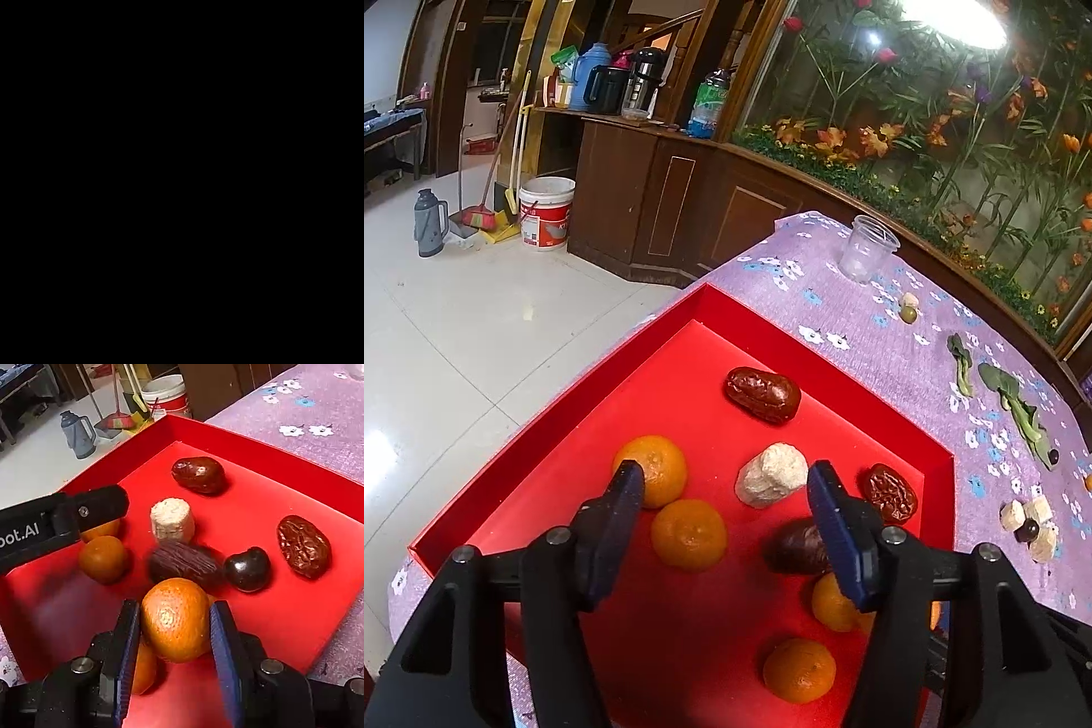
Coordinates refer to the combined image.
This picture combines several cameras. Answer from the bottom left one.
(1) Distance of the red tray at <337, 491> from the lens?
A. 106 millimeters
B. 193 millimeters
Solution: B
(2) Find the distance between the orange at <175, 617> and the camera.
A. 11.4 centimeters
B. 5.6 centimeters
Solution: A
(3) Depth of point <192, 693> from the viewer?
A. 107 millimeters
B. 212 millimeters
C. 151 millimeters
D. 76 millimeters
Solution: C
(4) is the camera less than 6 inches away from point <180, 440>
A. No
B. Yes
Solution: A
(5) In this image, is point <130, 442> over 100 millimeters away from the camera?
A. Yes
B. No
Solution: A
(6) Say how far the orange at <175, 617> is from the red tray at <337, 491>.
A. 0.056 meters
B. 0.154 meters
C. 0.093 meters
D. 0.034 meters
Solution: B
